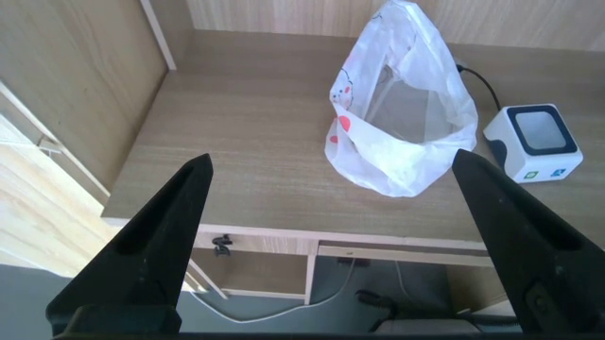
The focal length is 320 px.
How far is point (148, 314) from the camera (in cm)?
6.8
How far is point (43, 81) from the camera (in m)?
0.36
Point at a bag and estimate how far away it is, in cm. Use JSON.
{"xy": [404, 126], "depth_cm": 54.4}
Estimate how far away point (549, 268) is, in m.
0.08
